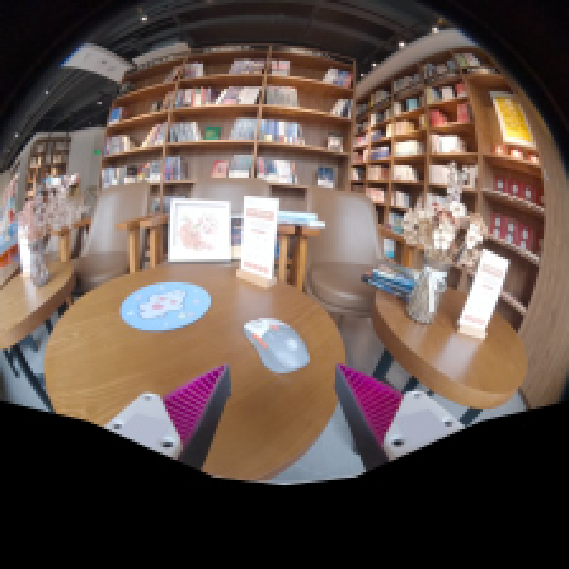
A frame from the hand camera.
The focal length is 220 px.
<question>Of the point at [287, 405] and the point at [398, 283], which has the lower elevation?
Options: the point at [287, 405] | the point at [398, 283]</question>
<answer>the point at [287, 405]</answer>
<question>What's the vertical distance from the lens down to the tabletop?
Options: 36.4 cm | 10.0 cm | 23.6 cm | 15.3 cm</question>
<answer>23.6 cm</answer>
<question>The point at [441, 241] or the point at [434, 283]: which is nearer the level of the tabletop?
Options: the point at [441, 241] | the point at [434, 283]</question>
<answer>the point at [434, 283]</answer>
